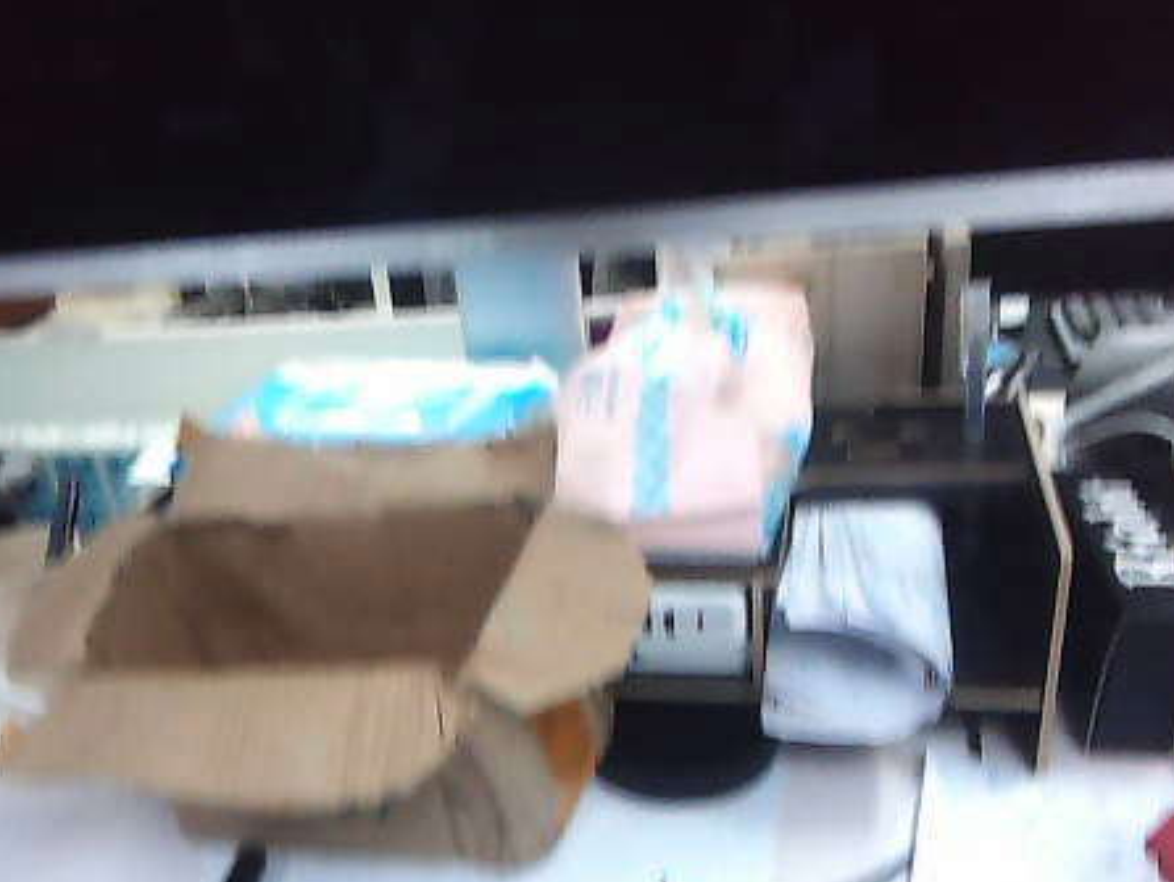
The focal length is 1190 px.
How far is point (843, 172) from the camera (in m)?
0.539
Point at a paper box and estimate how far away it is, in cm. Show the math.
Location: (361, 646)
Edges: (308, 842), (341, 448)
Span in pixels = sqrt((341 - 308)^2 + (842 - 448)^2) = 395 px
Actual span ≈ 18.9 cm
Distance = focal length * actual span / span in pixels = 1190 * 18.9 / 395 = 56.9 cm
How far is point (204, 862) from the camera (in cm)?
58.8
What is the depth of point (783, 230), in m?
0.559
